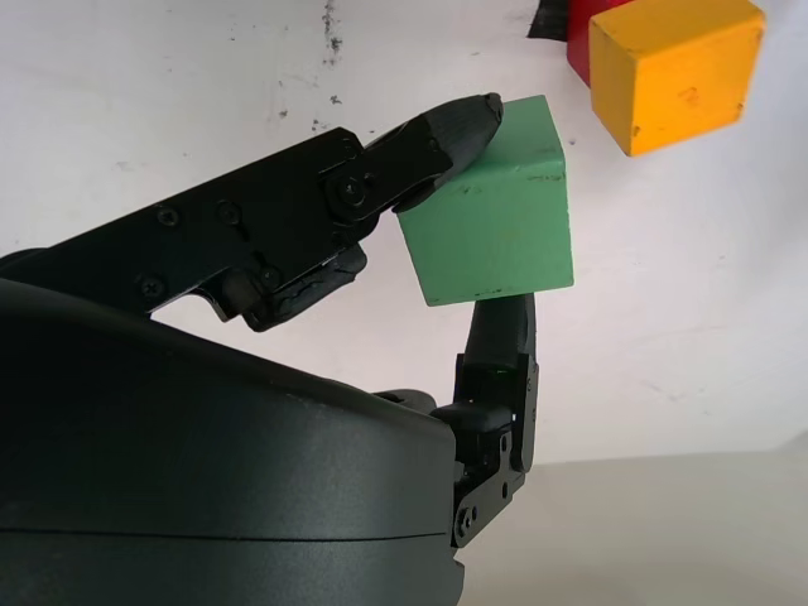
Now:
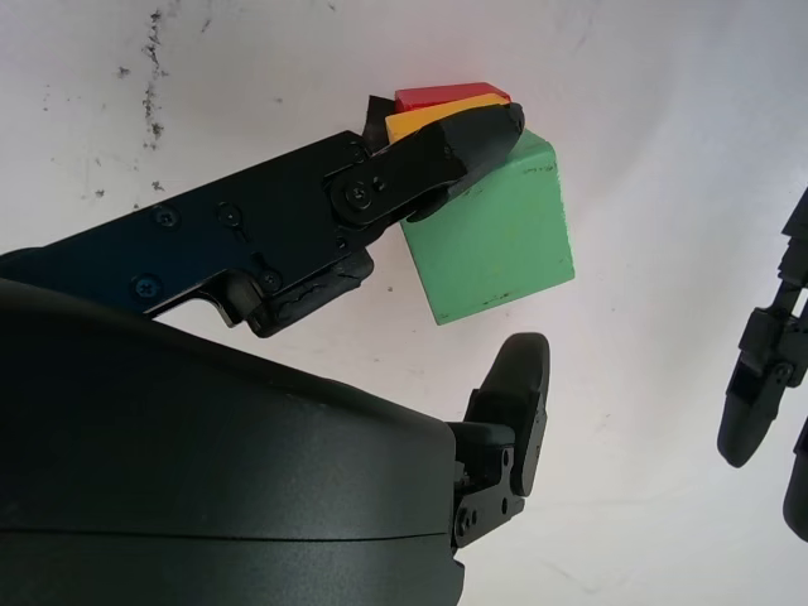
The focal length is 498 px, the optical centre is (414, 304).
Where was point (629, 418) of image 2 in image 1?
[744, 265]
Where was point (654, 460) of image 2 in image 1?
[759, 298]
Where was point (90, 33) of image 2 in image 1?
out of view
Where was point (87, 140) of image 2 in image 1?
[272, 64]
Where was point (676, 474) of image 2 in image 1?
[777, 308]
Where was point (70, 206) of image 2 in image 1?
[257, 129]
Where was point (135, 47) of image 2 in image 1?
out of view
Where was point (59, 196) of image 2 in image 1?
[248, 121]
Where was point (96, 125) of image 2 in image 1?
[279, 48]
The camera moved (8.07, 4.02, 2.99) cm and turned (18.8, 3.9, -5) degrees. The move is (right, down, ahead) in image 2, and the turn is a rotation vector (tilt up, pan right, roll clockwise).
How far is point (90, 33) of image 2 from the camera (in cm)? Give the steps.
In image 1: out of view, so can't triangulate
Estimated depth ~ 22.7 cm
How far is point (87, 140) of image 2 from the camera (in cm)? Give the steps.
In image 1: (272, 64)
Lens distortion: small
Without the rotation = (272, 64) rotated by (-18.8, -3.9, 5) degrees = (263, 229)
Disparity in x = 263 - 87 = 176 px
Pixels from centre = 263 - 414 = -151 px
Depth = (focal length * move right - pixels from centre * move ahead) / disparity = (498 * 8.07 - (-151) * 2.99) / 176 = (4018.86 - (-451.49)) / 176 = 4470.35 / 176 = 25.4 cm
